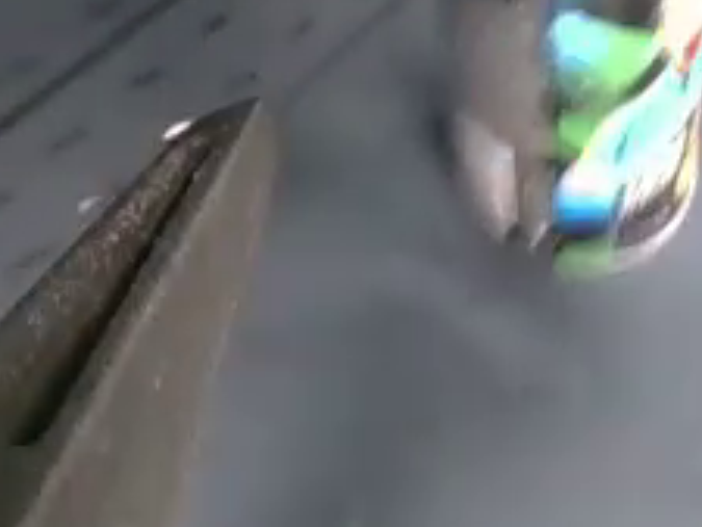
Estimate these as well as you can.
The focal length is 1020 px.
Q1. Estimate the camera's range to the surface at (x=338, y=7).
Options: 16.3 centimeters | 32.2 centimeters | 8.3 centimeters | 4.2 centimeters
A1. 32.2 centimeters

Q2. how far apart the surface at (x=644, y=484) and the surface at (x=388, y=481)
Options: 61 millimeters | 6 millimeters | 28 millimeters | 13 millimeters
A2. 61 millimeters

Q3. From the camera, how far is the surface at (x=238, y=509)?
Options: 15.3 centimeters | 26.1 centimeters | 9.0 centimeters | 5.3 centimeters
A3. 26.1 centimeters

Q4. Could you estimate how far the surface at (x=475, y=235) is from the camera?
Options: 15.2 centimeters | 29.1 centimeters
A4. 29.1 centimeters

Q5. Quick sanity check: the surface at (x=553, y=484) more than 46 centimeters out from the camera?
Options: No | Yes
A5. No

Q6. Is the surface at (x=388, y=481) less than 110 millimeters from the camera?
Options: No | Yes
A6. No

